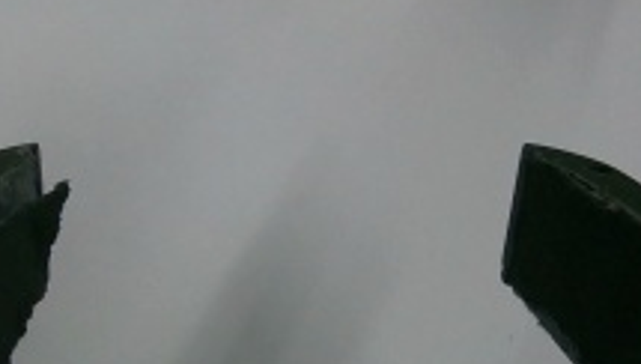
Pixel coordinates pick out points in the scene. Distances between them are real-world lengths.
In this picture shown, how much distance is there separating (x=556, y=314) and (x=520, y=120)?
0.155 meters

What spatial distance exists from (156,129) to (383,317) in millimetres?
89

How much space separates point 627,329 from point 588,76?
0.196 metres

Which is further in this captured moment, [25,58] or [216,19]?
[216,19]

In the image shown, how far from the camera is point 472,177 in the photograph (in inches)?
8.73

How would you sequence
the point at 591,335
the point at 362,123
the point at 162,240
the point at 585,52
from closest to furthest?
the point at 591,335, the point at 162,240, the point at 362,123, the point at 585,52

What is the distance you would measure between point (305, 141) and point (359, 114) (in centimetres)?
2.3

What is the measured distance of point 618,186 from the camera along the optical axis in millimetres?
90

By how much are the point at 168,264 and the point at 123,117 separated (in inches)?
2.05

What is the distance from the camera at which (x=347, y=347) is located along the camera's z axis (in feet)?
0.597

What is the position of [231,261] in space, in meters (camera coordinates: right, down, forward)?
(-0.026, 0.023, 0.186)

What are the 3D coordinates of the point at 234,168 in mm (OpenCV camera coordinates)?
(-27, -4, 201)

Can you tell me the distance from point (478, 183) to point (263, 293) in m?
0.083

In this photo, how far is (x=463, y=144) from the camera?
0.228 metres

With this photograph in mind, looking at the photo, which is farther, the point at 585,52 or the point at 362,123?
the point at 585,52

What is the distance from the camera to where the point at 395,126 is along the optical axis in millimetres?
225

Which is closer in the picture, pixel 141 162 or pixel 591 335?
pixel 591 335

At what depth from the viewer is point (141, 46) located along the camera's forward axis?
216 mm

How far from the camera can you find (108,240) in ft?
0.588

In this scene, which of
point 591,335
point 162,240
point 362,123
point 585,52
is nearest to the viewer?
point 591,335

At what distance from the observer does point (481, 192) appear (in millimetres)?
220

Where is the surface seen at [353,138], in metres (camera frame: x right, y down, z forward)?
(0.010, -0.015, 0.219)

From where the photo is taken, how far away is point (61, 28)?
21.1cm
